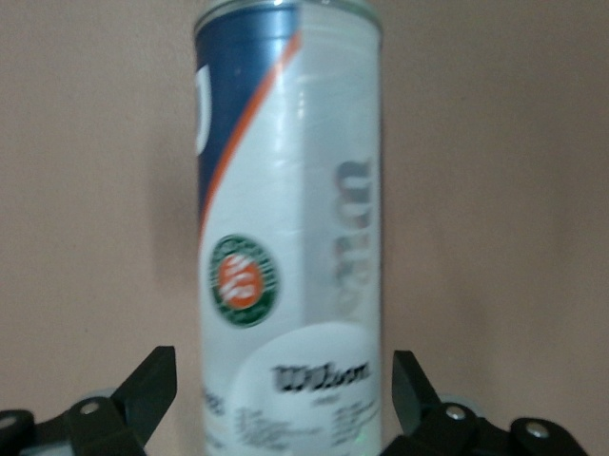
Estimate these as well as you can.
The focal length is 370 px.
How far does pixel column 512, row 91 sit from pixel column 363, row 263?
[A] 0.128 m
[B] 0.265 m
A

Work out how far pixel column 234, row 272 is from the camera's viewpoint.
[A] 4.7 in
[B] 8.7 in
A

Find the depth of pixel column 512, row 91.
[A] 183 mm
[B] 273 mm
A

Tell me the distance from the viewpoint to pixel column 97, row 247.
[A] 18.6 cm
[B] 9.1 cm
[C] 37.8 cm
A

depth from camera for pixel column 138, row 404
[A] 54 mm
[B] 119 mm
B

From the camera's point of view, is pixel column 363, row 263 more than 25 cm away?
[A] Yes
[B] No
B

